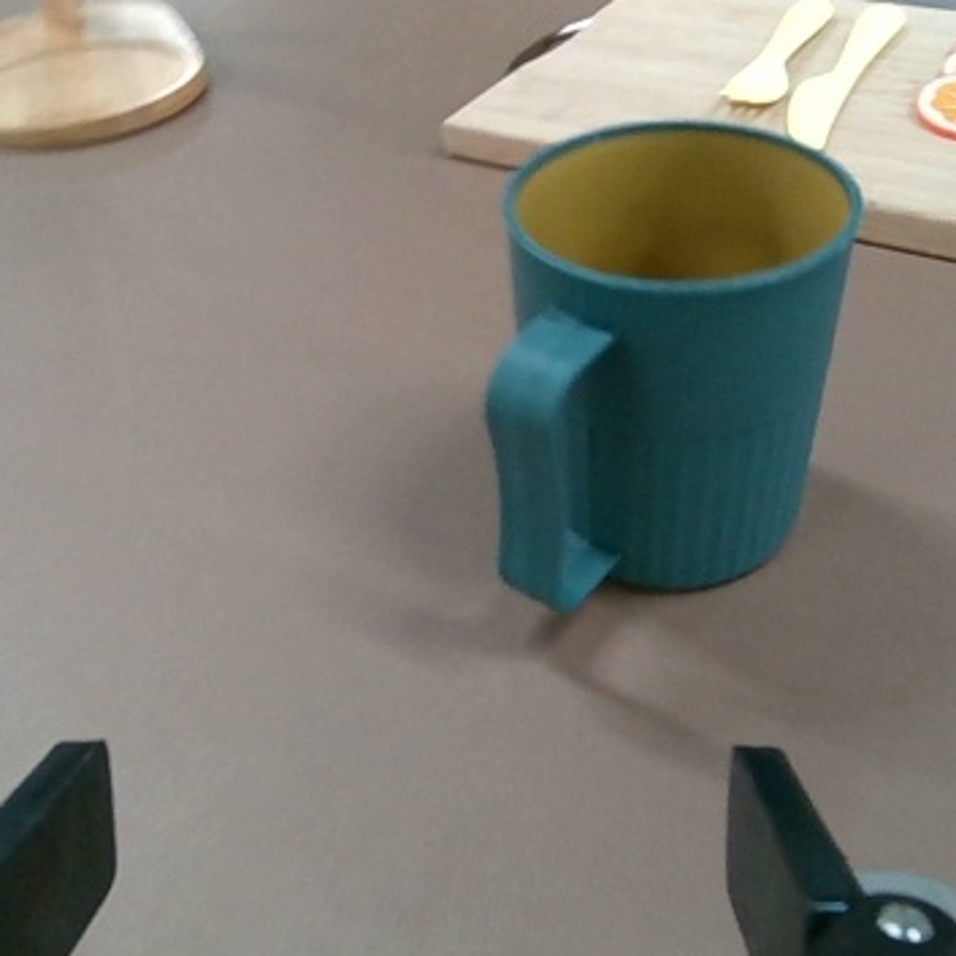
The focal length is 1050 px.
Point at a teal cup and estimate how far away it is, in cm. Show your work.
Location: (678, 247)
Opposite edges: (651, 585), (690, 124)
Size in the image = √((690 − 651)² + (585 − 124)²) = 463 px
Physical size ≈ 12.1 cm
Distance from the camera = focal length × physical size / size in the image = 1050 × 12.1 / 463 = 27.4 cm
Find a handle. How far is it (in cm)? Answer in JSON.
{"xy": [551, 561], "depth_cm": 24.7}
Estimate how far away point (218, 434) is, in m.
0.339
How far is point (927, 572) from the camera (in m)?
0.276
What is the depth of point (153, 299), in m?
0.408
